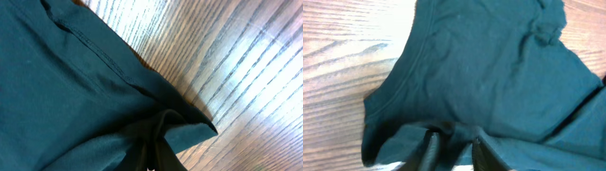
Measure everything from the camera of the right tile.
Let me know the depth of pixel (584, 117). Give it in centimeters. Estimated at 32.5 centimeters.
What's the camera depth reading for the T-shirt seen at (492, 71)? Give it in centimeters. About 24.6 centimeters.
What's nearer the camera in this picture, pixel (495, 69) or pixel (409, 13)? Pixel (409, 13), I think.
What's the distance from my viewpoint to pixel (372, 39)? Give it in centimeters. Pixel (372, 39) sits about 18.7 centimeters away.
If you stretched a string from the T-shirt seen at (492, 71) straight to pixel (427, 58), how long would it be? Give it in centimeters. 10.6 centimeters
In three-dimensional space, how far apart are pixel (409, 13) and pixel (471, 91)? Give it in centimeters. I get 13.6 centimeters.
Find the distance between pixel (584, 117) and pixel (419, 124). Give it in centimeters. 34.4 centimeters
How far away from the viewer does pixel (471, 91) sit? Give it in centimeters. Pixel (471, 91) sits about 23.4 centimeters away.
